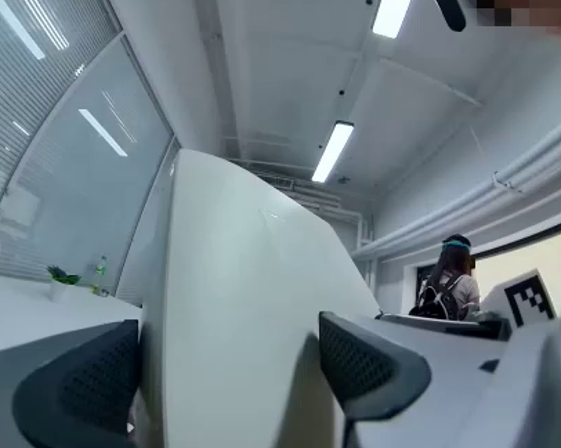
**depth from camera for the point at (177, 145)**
From where the picture was taken, the point at (177, 145) is about 1.900 m away.

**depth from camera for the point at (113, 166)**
From where the picture was taken, the point at (113, 166) is about 1.078 m away.

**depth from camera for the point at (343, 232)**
From where the picture was taken, the point at (343, 232) is about 4.158 m away.

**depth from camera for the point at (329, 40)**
From where the picture was taken, the point at (329, 40) is about 1.712 m away.

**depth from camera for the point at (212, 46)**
From where the picture was taken, the point at (212, 46) is about 1.859 m away.

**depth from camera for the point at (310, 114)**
From where the picture was taken, the point at (310, 114) is about 2.670 m away.

